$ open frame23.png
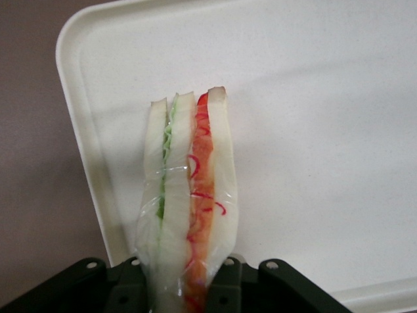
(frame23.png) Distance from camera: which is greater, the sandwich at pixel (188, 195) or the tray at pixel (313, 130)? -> The tray
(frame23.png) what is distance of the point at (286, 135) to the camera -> 19.1 cm
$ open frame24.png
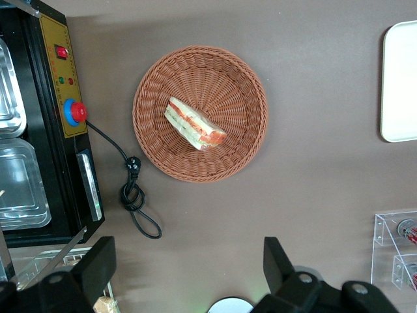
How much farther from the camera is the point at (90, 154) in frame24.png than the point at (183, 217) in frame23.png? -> 50.0 cm
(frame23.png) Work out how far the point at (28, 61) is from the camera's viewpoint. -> 18.4 cm
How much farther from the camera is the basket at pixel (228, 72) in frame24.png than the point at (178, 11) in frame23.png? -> 37.4 cm
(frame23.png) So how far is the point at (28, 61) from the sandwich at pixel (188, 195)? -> 16.4 cm
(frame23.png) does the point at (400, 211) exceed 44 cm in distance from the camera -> No
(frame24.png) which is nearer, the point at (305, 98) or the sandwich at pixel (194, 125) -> The sandwich at pixel (194, 125)
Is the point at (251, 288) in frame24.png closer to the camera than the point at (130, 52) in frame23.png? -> No
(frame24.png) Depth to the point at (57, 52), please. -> 48.3 cm
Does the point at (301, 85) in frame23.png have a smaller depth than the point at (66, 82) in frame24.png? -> Yes
